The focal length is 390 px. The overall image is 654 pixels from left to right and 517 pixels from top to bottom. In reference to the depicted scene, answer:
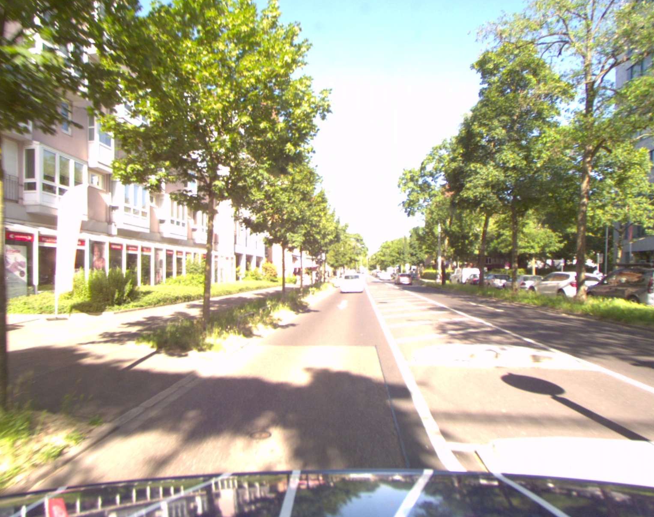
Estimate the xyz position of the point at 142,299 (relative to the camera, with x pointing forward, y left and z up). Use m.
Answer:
(13.41, 6.83, -1.49)

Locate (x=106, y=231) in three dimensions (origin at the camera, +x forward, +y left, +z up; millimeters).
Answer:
(19517, 11887, 1415)

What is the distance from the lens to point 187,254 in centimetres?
2535

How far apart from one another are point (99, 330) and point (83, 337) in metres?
0.96

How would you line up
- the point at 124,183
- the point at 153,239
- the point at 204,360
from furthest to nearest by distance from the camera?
the point at 153,239 > the point at 124,183 > the point at 204,360

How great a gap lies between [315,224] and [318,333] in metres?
11.9

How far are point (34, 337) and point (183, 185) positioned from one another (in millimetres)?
4788

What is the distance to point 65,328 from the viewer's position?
9283 mm

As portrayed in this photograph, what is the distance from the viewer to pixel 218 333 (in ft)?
28.8

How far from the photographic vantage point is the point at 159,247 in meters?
22.1

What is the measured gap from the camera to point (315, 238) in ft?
74.0

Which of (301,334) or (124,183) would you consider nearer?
(124,183)

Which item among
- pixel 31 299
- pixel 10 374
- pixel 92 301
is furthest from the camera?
pixel 31 299

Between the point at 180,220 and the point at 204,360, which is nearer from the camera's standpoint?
the point at 204,360

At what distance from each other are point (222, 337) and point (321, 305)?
10917mm

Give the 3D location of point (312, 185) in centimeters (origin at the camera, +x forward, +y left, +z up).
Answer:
(1695, 90, 311)

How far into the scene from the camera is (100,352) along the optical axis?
699 cm

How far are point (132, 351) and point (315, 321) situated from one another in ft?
22.2

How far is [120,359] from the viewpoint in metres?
6.52

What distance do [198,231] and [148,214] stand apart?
8770 mm

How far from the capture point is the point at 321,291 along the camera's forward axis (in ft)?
86.8

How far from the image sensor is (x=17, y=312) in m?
10.2

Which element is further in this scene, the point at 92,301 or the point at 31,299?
the point at 31,299
